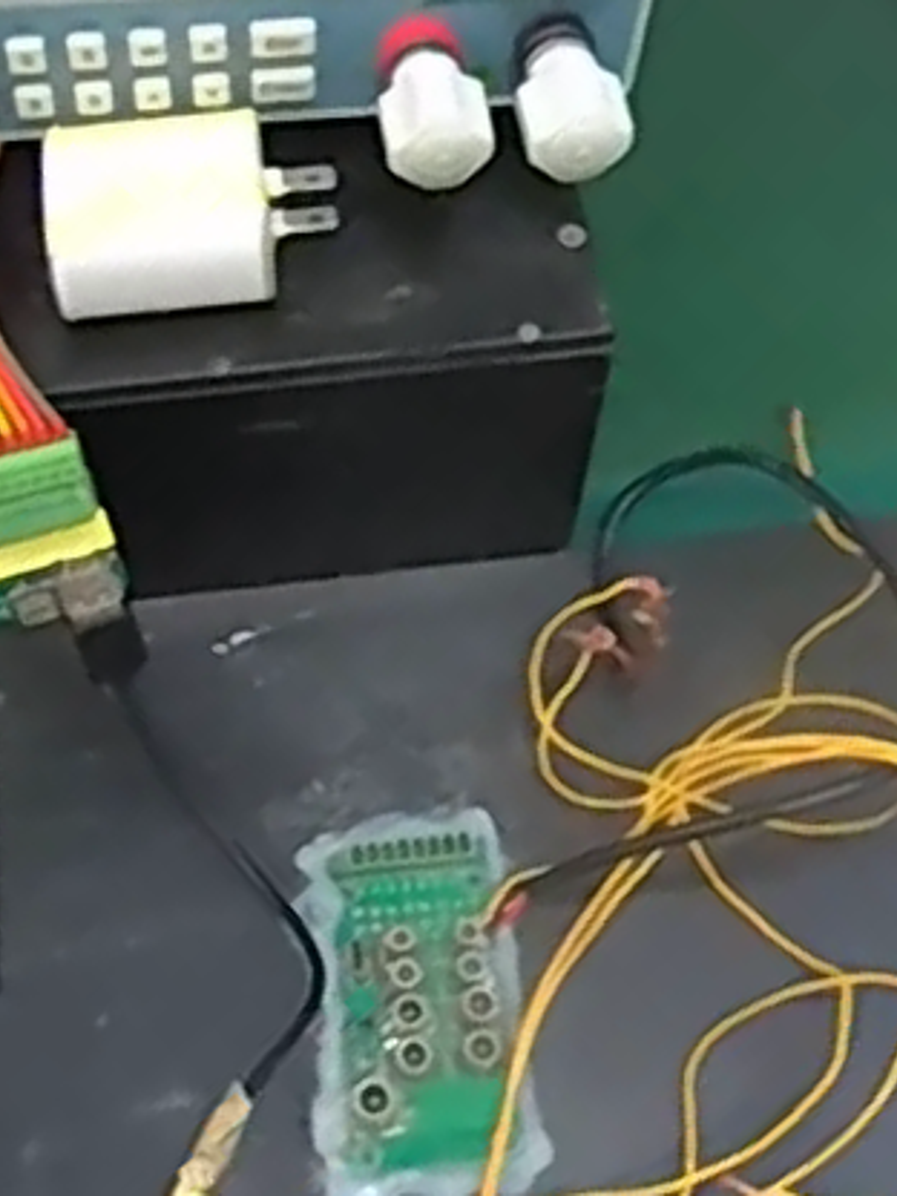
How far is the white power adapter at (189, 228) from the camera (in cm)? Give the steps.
Edges: (41, 217), (336, 186)
Real span: about 6.6 cm
Span in the image = sqrt((336 - 41)^2 + (217 - 186)^2) = 297 px
Focal length: about 1680 px
Distance = focal length * real span / span in the image = 1680 * 6.6 / 297 = 37.3 cm
